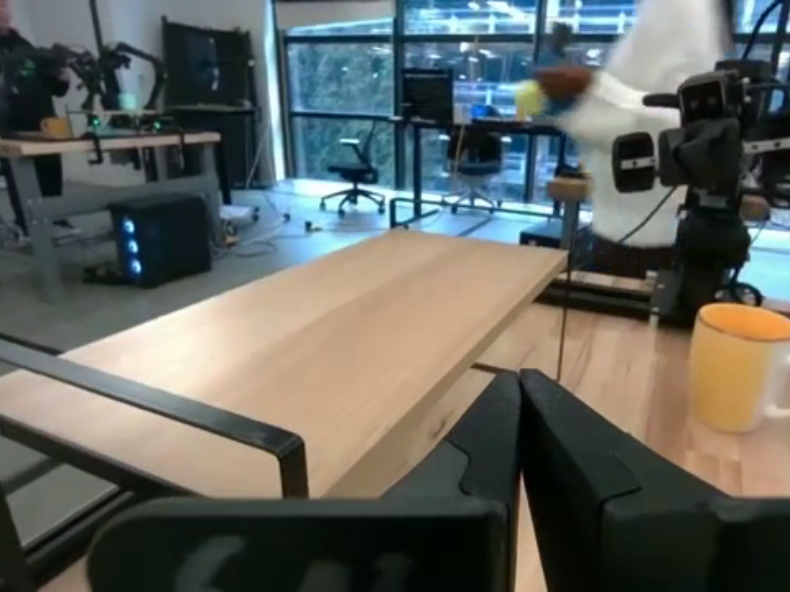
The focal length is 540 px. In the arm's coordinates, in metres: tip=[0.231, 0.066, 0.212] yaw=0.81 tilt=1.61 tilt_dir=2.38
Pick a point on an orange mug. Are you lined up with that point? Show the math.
Orange mug: pixel (743, 365)
Going straight down, the gripper lands: below the picture
Offset right in the picture ≈ 0.240 m
Offset up in the picture ≈ 0.325 m
Picture right, in the arm's axes = (cos(yaw), sin(yaw)) = (cos(0.81), sin(0.81)) = (0.689, 0.724)
Picture up, in the arm's axes = (-sin(yaw), cos(yaw)) = (-0.724, 0.689)
Move = offset right × picture right + offset up × picture up = 0.240 × (0.689, 0.724) + 0.325 × (-0.724, 0.689) = (-0.070, 0.398) m
Target = tip + move = (0.231, 0.066) + (-0.070, 0.398) = (0.161, 0.464) m
Length of the move = √((-0.070)² + 0.398²) = 0.404 m
Lined up (within 0.02 m)? 0.404 ≥ 0.02, so no
